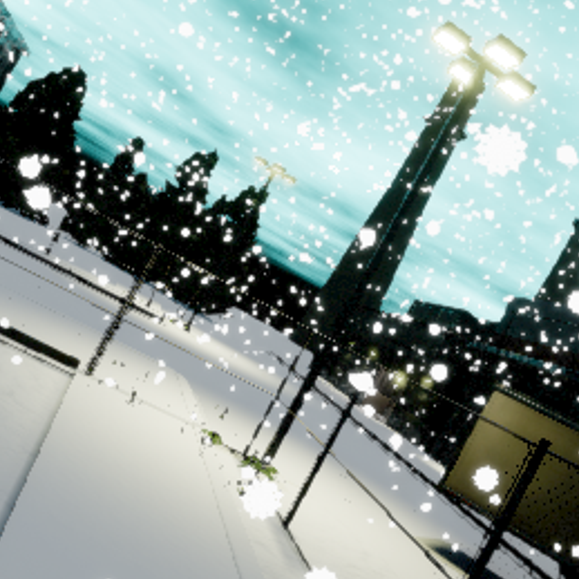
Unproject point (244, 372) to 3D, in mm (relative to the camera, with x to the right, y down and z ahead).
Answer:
(-2014, 4121, 34621)

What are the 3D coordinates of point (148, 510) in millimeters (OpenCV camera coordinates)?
(-1641, 2670, 8584)

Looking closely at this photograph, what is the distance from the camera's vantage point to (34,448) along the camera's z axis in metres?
9.24

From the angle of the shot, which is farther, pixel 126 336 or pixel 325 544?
pixel 126 336

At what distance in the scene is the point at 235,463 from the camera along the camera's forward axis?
1407cm

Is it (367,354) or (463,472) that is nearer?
(463,472)

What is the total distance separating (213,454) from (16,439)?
4392mm

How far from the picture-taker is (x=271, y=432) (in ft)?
68.8

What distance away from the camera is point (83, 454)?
371 inches

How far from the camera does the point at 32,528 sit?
6.63m

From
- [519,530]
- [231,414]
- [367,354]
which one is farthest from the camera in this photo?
[367,354]

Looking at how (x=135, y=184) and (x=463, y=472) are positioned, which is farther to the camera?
(x=135, y=184)

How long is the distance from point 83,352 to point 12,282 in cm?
822

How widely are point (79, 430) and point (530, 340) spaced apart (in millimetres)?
33313

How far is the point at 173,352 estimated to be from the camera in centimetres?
2768

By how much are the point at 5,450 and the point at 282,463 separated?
9.38 meters

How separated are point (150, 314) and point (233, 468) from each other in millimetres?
23274

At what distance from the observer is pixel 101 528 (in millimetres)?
7396

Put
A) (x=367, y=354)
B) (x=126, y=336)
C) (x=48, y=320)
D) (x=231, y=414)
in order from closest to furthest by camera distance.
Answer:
1. (x=48, y=320)
2. (x=231, y=414)
3. (x=126, y=336)
4. (x=367, y=354)

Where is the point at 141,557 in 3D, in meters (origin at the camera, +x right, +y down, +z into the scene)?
(-1.44, 2.71, 7.18)

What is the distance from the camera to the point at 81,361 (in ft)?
50.5

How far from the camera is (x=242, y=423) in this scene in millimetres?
19865

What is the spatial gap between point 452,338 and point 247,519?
38.3 meters
